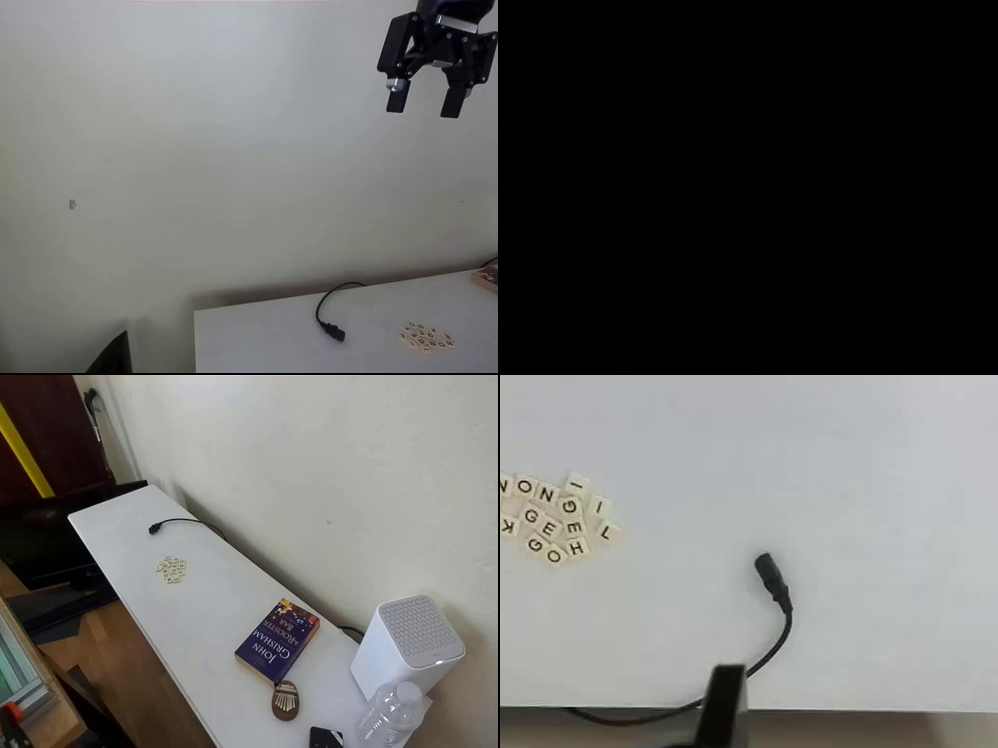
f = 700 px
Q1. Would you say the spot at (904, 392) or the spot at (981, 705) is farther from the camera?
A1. the spot at (981, 705)

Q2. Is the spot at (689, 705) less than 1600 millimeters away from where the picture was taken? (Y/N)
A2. Y

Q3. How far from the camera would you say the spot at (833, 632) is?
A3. approximately 706 millimeters

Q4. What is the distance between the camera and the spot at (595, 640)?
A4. approximately 707 millimeters

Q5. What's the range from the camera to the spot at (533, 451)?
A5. approximately 649 millimeters

